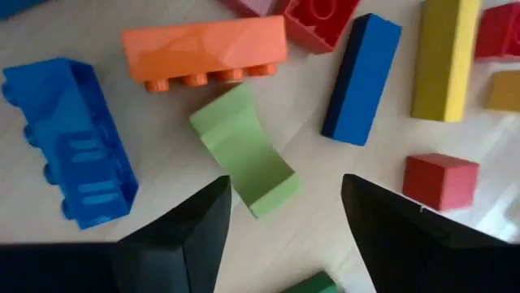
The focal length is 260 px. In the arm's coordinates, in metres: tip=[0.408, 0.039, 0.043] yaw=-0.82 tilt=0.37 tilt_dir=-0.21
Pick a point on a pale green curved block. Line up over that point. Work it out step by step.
Pale green curved block: at (243, 150)
Spot straight below the gripper: (270, 180)
Offset right in the image ≈ -0.012 m
Offset up in the image ≈ 0.014 m
Image right, in the arm's axes = (cos(yaw), sin(yaw)) = (cos(-0.82), sin(-0.82)) = (0.682, -0.731)
Image up, in the arm's axes = (-sin(yaw), cos(yaw)) = (0.731, 0.682)
Move = offset right × image right + offset up × image up = -0.012 × (0.682, -0.731) + 0.014 × (0.731, 0.682) = (0.002, 0.018) m
Goal = tip + move = (0.408, 0.039) + (0.002, 0.018) = (0.410, 0.057) m
Distance to move = √(0.002² + 0.018²) = 0.018 m
Lined up before moving (within 0.02 m)? 0.018 < 0.02, so yes
